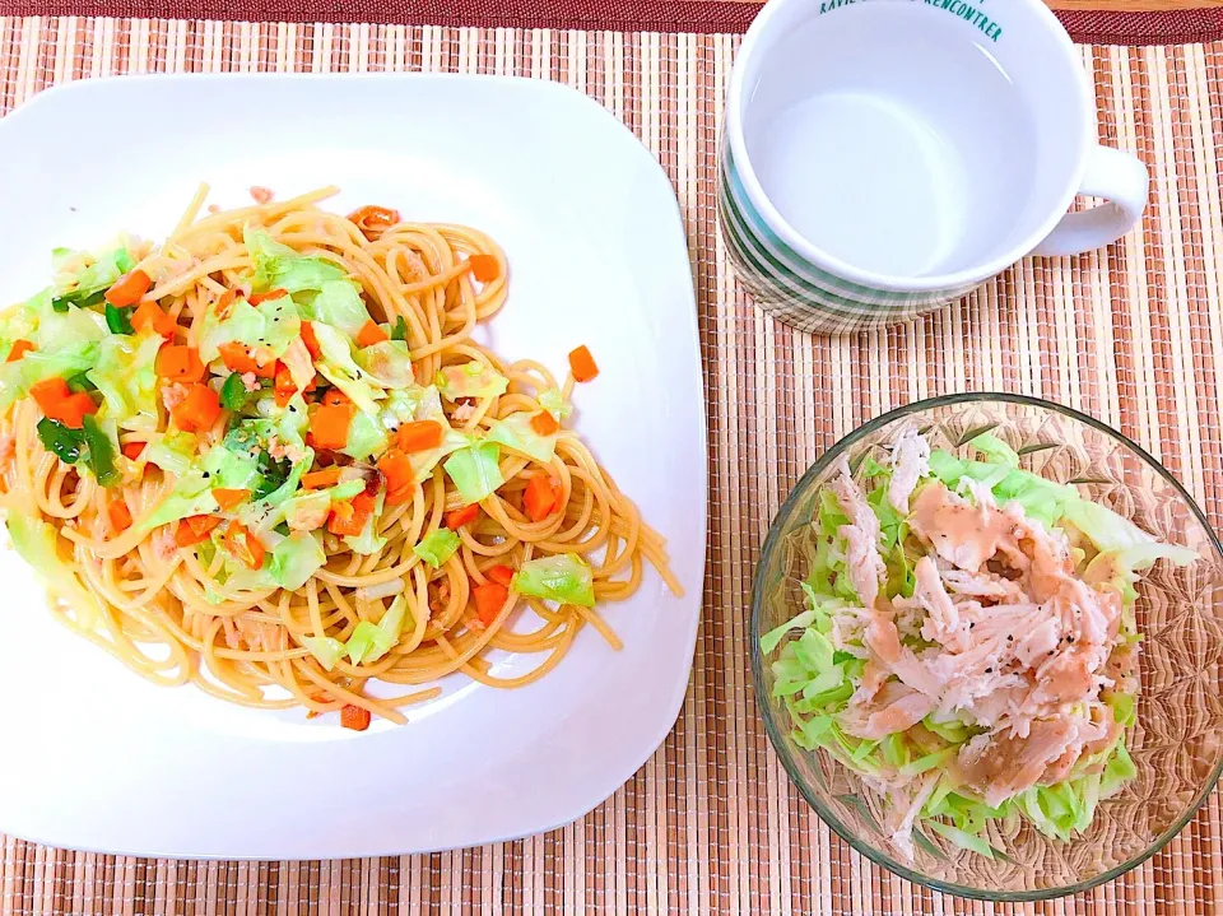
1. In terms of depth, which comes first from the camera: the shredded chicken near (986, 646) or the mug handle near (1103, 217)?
shredded chicken
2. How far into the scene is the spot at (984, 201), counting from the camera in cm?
32.9
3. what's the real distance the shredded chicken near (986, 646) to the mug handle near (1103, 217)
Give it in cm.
13.3
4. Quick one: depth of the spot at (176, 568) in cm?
35.4
